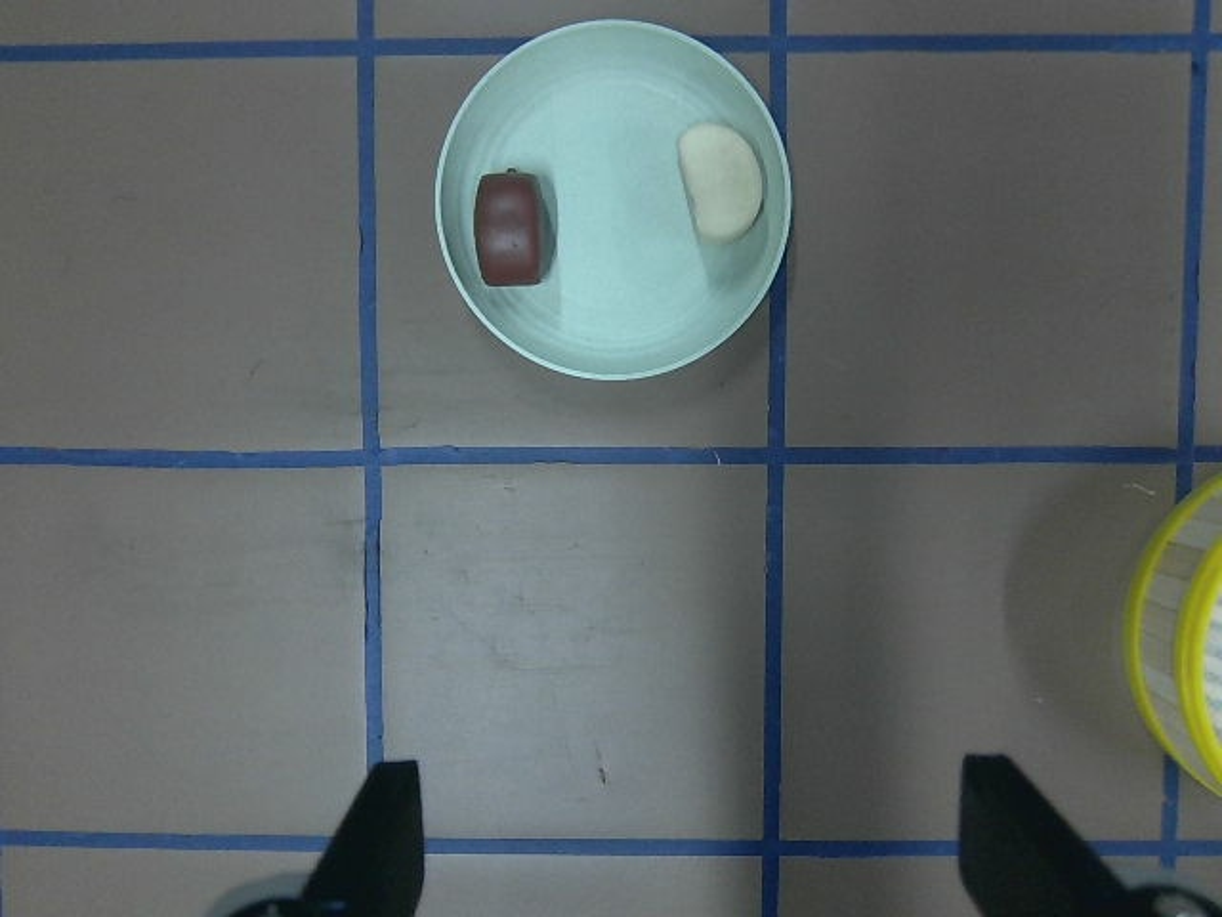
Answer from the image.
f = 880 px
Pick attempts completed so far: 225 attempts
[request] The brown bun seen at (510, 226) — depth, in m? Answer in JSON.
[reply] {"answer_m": 0.480}
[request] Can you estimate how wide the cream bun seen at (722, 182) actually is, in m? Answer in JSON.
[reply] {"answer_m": 0.041}
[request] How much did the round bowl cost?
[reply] The photo can't show that.
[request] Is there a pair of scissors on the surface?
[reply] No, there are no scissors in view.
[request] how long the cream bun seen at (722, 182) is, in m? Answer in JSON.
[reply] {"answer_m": 0.064}
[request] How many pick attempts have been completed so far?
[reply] 225 attempts.
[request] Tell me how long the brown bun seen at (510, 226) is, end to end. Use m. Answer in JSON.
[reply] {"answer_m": 0.062}
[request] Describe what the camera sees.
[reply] A pale green round bowl holding a dark reddish-brown item and a cream-coloured item sits on a grey-brown surface marked with a grid of blue lines. Part of a round container with yellow rims shows at the right edge. Two dark gripper fingers reach in from the bottom.
